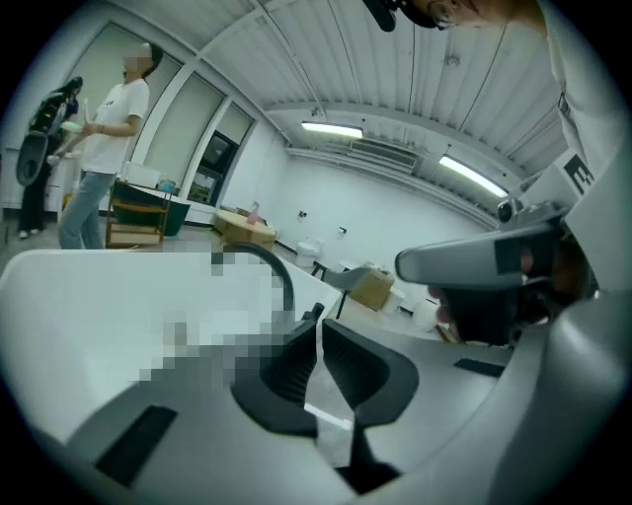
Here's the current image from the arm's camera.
I want to know how far pixel (266, 207) is from the camera. [meters] Tell me briefly. -> Depth: 3.95 meters.
I want to know how far pixel (297, 135) is from the camera. [meters] Tell me briefly. -> 3.24 meters, roughly.
Of pixel (362, 201) and pixel (370, 273), which sits deeper in the scene? Tell me briefly. -> The farther one is pixel (362, 201).
So how far away from us is pixel (426, 171) in this picture (meters)? Tell me briefly. -> About 2.45 meters.
What's the depth to pixel (243, 164) (meters)? Tell me briefly. -> 2.80 meters from the camera.
How far does the camera sit from pixel (288, 260) (meters)? Tell me briefly. -> It's 3.04 meters away.
Find the real distance, not the image one, between pixel (288, 260) and pixel (362, 201). [meters] Tell me briefly. -> Roughly 2.10 meters in a straight line.
